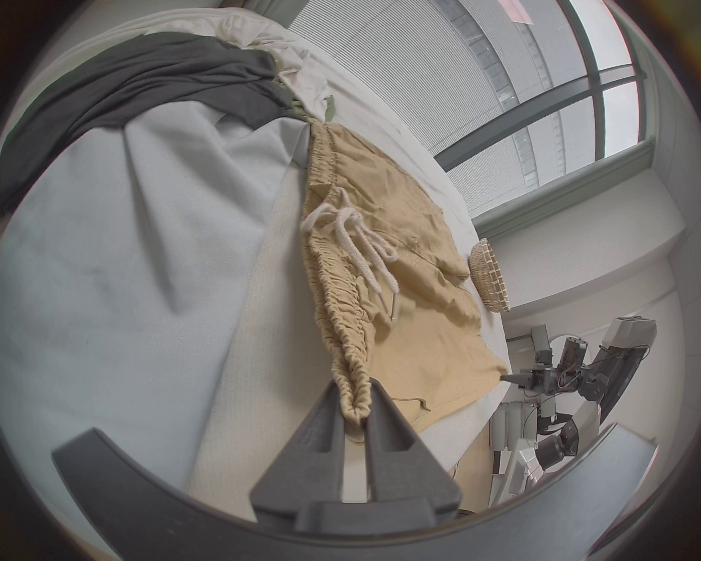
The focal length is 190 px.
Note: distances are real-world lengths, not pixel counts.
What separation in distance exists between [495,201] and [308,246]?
6.707 ft

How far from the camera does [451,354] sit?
0.891 ft

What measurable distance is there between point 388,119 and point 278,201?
695mm

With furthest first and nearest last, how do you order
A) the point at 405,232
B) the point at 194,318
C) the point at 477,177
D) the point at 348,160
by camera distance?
the point at 477,177 → the point at 405,232 → the point at 348,160 → the point at 194,318

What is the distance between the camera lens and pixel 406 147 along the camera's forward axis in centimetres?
55.0

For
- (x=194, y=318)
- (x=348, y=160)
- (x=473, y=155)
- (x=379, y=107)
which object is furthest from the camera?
(x=473, y=155)

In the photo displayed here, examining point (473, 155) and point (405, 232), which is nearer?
point (405, 232)

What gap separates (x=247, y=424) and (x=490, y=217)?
81.71 inches

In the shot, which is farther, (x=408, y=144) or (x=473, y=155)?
(x=473, y=155)

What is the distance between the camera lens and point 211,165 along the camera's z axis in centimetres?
9.5

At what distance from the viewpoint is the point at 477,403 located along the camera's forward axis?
326 mm

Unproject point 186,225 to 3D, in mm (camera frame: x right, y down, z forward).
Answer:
(-92, -31, 84)

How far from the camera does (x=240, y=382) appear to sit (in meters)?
0.09

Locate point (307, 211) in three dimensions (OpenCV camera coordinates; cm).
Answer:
(-3.6, -6.1, 15.7)

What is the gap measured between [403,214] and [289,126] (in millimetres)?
181

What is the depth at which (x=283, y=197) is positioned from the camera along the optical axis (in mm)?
161

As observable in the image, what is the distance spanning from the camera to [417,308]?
0.23 metres

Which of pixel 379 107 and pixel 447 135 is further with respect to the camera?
pixel 447 135

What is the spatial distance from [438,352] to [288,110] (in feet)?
1.17

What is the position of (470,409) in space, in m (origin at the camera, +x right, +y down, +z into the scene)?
(0.243, 0.258, 0.292)

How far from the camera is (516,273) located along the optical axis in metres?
1.53

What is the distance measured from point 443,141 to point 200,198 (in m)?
1.62

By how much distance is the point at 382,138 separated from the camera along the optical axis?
408 mm
